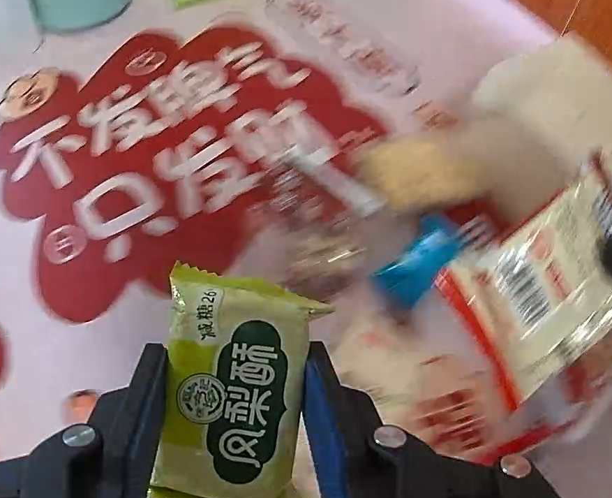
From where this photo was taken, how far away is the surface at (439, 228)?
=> Roughly 30.7 centimeters.
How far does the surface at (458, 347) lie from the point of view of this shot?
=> 28.5 centimeters or so.
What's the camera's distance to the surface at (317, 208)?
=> Maybe 30.2 centimeters.
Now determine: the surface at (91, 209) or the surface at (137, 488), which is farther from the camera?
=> The surface at (91, 209) sits farther back.
